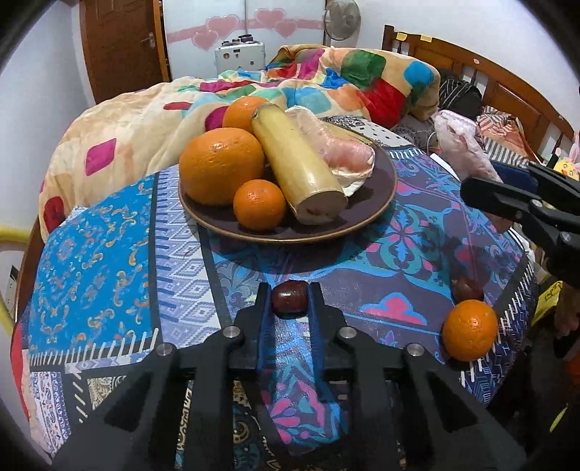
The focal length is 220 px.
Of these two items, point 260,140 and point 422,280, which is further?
point 260,140

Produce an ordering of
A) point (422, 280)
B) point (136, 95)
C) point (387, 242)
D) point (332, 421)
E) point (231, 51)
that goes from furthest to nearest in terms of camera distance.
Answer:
1. point (231, 51)
2. point (136, 95)
3. point (387, 242)
4. point (422, 280)
5. point (332, 421)

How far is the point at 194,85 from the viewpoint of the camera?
649 mm

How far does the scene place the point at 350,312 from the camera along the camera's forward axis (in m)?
0.119

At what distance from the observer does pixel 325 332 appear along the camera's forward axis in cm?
8.1

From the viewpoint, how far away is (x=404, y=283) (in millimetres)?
129

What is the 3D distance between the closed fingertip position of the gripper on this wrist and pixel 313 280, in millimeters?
16

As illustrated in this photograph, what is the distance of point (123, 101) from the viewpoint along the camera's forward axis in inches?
19.78

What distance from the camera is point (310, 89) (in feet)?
1.666

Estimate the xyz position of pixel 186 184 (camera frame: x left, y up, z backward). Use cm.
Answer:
(7.4, 3.5, -14.3)

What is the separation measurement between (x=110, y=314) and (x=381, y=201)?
21.9cm

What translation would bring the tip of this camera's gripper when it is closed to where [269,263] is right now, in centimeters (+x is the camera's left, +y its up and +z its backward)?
(1.3, 1.6, -1.3)

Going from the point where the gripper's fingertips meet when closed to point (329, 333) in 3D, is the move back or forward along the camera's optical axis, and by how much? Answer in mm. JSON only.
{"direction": "back", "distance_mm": 50}

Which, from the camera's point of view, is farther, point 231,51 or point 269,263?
point 231,51

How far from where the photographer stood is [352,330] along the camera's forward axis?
0.077 metres

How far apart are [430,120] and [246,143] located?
0.789 meters

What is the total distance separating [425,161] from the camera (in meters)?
0.226

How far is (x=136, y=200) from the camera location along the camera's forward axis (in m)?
0.195

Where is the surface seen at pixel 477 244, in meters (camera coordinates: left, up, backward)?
(-0.170, -0.010, -0.149)

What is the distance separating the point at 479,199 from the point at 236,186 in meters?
0.152

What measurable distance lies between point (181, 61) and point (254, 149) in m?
1.958

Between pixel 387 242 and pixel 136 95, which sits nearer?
pixel 387 242

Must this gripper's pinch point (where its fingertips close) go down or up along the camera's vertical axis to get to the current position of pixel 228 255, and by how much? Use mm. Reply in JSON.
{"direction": "up", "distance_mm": 20}

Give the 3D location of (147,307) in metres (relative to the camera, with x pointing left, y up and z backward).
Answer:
(0.097, -0.050, -0.122)

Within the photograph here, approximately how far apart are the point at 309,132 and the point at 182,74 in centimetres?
193.7

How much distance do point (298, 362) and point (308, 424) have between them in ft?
0.117

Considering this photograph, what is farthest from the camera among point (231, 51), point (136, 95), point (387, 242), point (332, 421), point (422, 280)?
point (231, 51)
